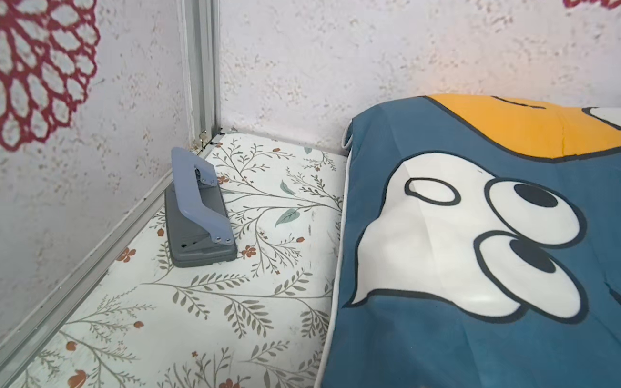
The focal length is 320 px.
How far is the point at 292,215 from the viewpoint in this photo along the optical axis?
0.33m

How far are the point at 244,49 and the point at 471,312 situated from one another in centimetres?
39.4

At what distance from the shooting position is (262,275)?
10.48 inches

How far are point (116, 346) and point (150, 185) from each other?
235 millimetres

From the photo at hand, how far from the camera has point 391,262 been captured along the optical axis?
204 mm

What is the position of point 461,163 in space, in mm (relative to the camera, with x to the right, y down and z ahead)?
(114, -21, 269)

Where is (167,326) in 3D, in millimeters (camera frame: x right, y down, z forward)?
(-107, 92, 217)

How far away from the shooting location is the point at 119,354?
196 mm

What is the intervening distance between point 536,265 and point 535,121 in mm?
156

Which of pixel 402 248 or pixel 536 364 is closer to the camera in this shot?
pixel 536 364

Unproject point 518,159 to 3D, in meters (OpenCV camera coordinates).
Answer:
(0.157, -0.023, 0.272)

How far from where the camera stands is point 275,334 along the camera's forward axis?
22.7cm

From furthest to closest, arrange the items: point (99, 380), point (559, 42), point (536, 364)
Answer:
point (559, 42) → point (99, 380) → point (536, 364)

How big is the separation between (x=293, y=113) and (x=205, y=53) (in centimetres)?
13.8

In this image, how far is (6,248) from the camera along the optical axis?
0.733ft

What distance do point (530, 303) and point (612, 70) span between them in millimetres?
331

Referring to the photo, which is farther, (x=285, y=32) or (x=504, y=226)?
(x=285, y=32)

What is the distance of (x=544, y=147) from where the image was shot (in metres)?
0.28

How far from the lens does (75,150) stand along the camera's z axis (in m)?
0.27

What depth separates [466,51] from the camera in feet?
1.30

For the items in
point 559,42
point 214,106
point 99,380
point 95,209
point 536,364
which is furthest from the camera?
point 214,106

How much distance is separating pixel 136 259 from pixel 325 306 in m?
0.17

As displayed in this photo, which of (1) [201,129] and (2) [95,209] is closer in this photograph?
(2) [95,209]
